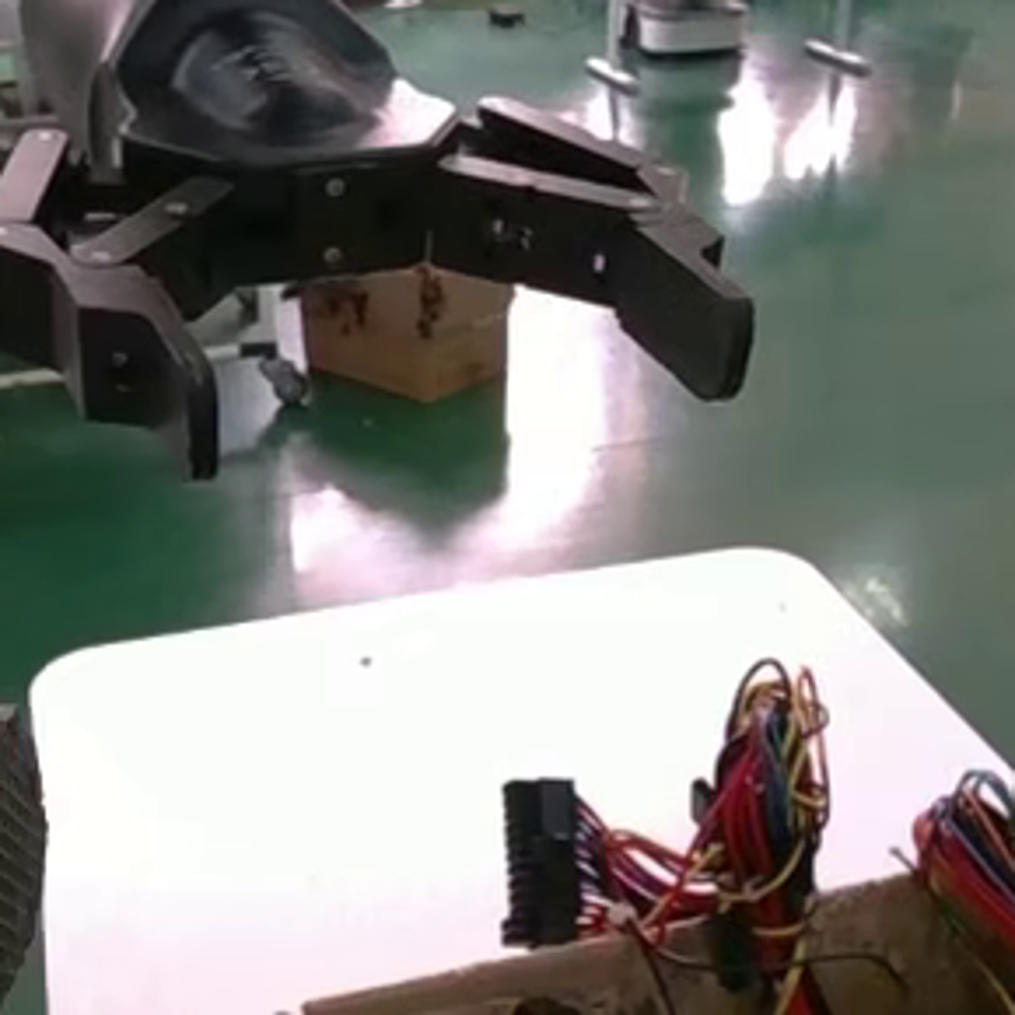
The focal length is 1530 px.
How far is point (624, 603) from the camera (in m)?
1.017
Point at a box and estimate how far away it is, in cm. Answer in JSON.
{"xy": [404, 327], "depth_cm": 305.7}
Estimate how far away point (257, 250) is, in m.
0.360
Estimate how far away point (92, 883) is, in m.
0.811
